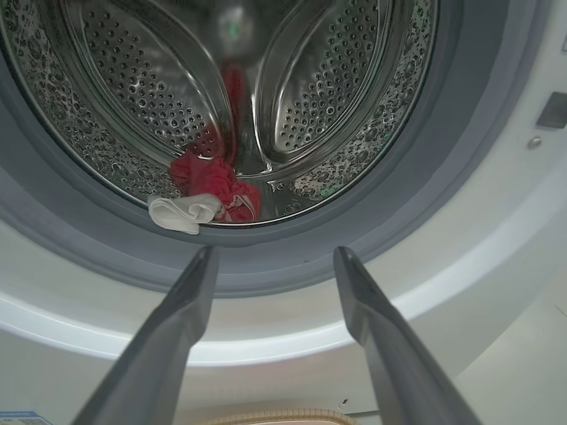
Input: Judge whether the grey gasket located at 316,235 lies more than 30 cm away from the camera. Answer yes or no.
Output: no
